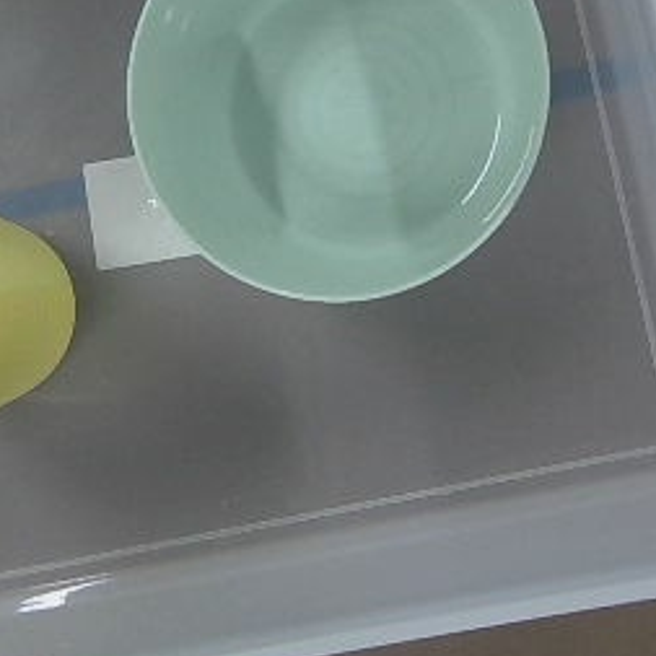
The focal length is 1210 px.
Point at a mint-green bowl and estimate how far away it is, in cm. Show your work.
Position in the image: (335, 73)
Edge pixels: (128, 86), (548, 86)
Size in the image = 548 - 128 = 420 px
Real size ≈ 12.0 cm
Distance = focal length · real size / size in the image = 1210 · 12.0 / 420 = 34.6 cm
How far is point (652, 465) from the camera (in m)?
0.37
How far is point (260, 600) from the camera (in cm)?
32.6
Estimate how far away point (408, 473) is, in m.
0.37
